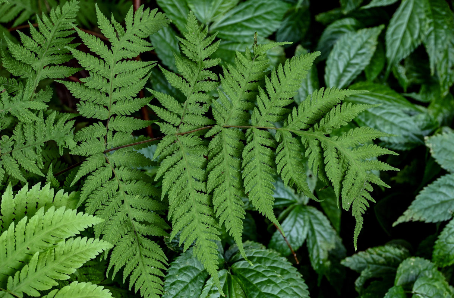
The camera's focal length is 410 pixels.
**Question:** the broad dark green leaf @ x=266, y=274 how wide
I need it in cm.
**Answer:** 4.3 cm.

